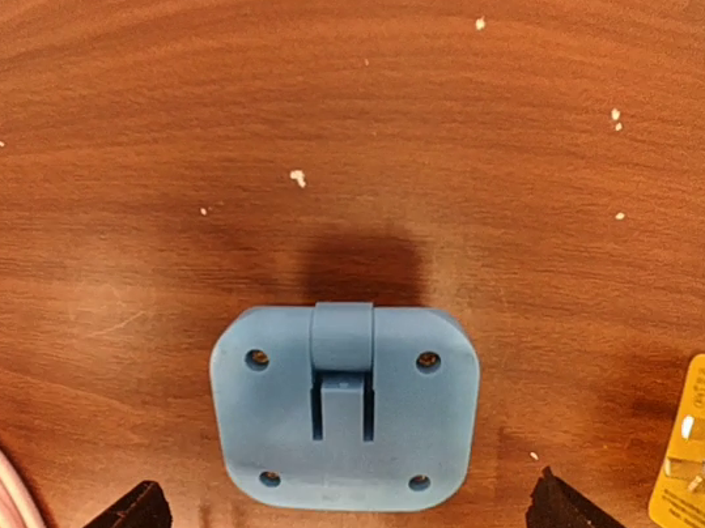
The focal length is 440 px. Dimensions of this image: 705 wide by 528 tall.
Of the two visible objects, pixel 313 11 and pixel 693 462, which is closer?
pixel 693 462

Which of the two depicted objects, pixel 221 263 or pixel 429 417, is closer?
pixel 429 417

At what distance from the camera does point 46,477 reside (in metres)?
0.128

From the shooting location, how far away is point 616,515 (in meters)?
0.118

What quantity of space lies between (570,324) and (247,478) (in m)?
0.106

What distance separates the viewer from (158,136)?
0.461ft

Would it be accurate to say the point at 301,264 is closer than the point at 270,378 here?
No

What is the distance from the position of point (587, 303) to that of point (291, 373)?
9.4 cm

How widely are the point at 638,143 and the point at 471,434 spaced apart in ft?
0.384

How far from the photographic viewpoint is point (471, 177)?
0.134 meters

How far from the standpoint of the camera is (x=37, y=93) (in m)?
0.147

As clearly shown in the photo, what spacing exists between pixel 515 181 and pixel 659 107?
0.240ft

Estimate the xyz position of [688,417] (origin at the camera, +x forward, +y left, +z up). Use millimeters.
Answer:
(110, -111, -49)

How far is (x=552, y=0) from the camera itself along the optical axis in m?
0.141

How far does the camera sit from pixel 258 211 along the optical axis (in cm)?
13.6

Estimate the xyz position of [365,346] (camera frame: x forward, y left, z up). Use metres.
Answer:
(0.100, -0.003, -0.019)

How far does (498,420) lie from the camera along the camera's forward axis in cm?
12.5

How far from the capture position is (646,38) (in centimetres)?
13.7

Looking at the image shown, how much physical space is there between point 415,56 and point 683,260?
0.389ft

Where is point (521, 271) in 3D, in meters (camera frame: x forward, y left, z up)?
(0.130, -0.052, -0.002)

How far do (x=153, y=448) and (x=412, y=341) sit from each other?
96mm
